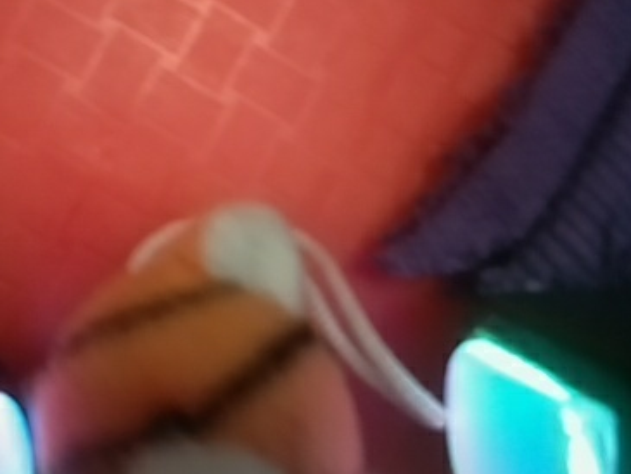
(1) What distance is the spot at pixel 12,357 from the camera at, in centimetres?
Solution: 6.5
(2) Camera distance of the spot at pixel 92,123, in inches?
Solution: 2.6
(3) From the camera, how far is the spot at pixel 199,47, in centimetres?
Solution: 6.9
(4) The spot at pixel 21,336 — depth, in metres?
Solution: 0.065
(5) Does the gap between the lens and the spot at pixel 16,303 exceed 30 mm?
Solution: yep
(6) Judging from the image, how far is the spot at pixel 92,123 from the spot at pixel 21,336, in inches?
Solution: 1.1
